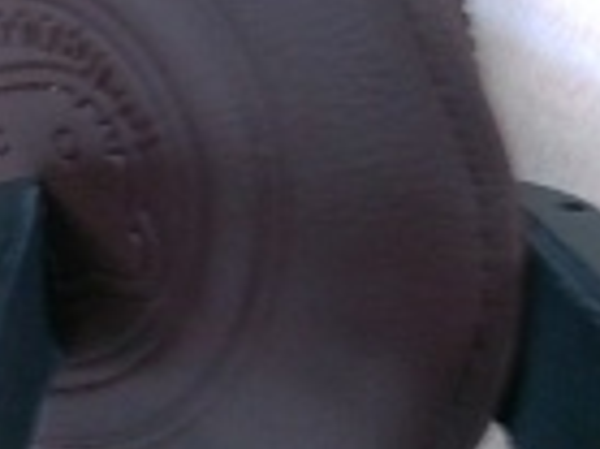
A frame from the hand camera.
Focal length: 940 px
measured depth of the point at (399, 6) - 9.5 cm
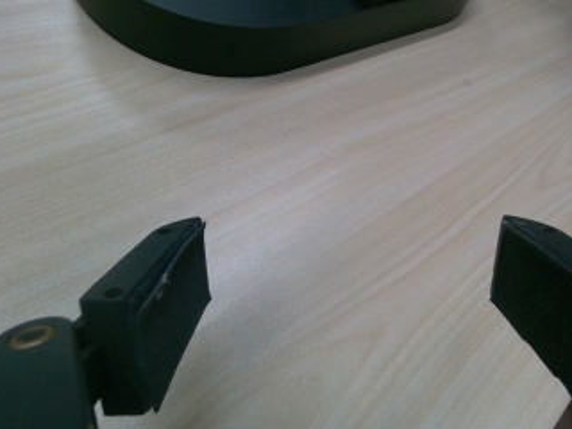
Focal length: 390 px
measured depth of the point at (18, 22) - 18.5 cm
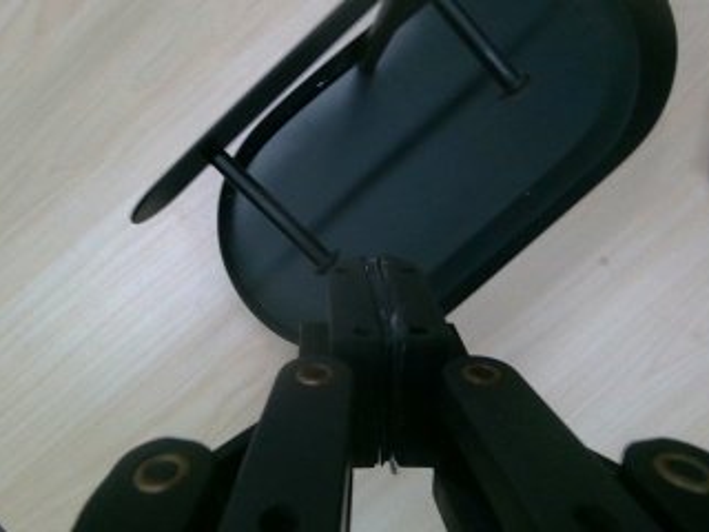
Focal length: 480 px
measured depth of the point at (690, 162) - 32.0 cm
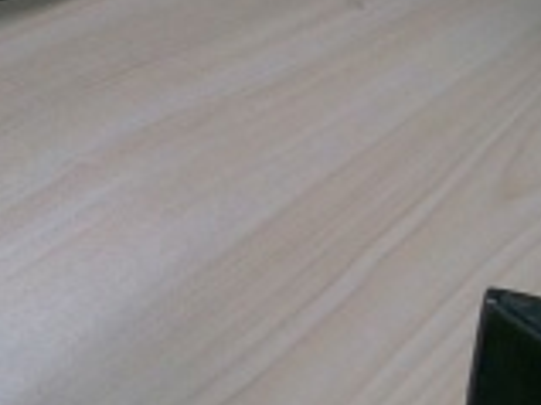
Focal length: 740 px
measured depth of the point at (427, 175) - 23.0 cm
